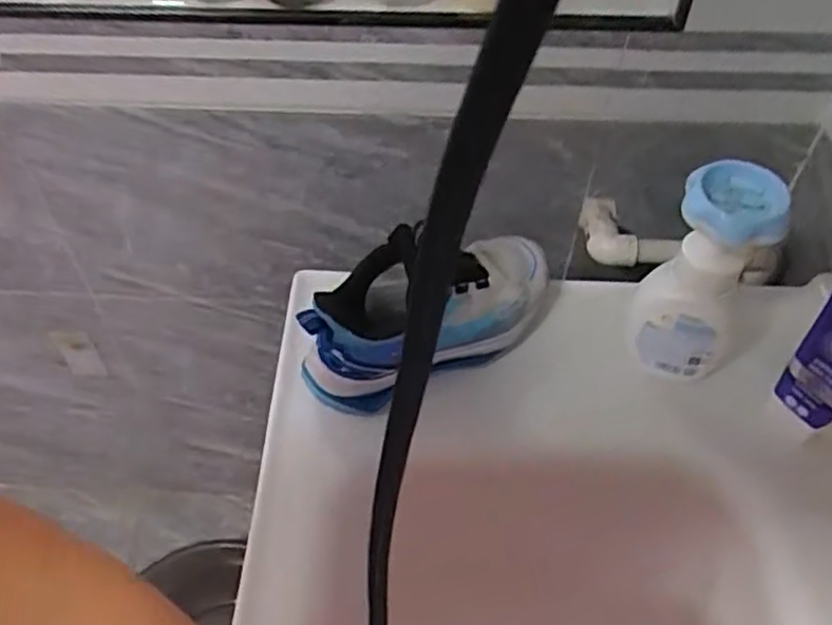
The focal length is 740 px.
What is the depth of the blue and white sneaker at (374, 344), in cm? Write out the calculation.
Edge pixels: (302, 365), (542, 248)
Physical size across the view ≈ 21.0 cm
Size in pixels = √((542 − 302)² + (365 − 248)²) = 267 px
Distance = focal length × physical size ÷ size in pixels = 740 × 21.0 ÷ 267 = 58.2 cm
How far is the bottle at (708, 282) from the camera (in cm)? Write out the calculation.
Edge pixels: (755, 163), (660, 374)
Physical size across the view ≈ 17.5 cm
Size in pixels = √((755 − 660)² + (374 − 163)²) = 231 px
Distance = focal length × physical size ÷ size in pixels = 740 × 17.5 ÷ 231 = 56.1 cm
